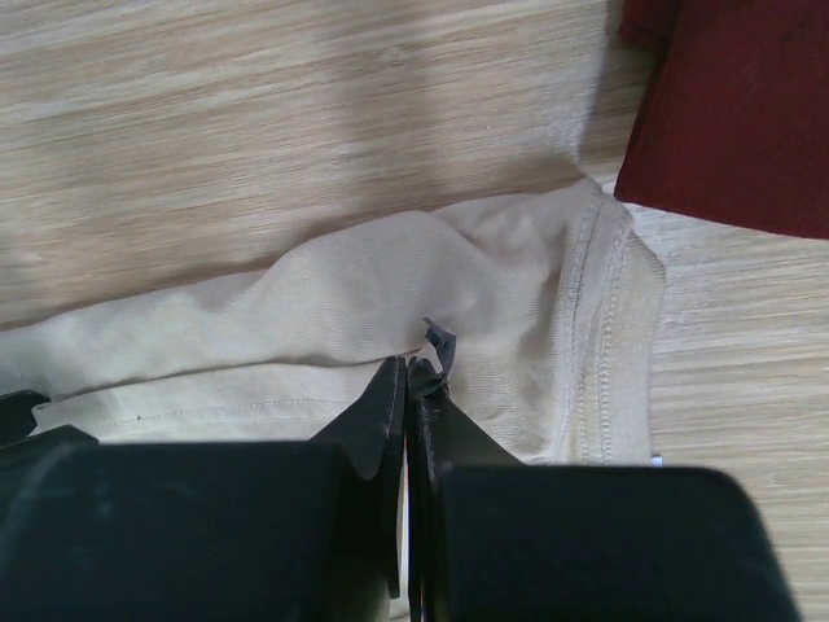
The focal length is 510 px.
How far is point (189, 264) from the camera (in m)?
0.170
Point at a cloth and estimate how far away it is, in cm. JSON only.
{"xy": [545, 284], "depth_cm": 13.6}
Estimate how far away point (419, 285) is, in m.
0.151
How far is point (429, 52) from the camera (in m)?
0.134
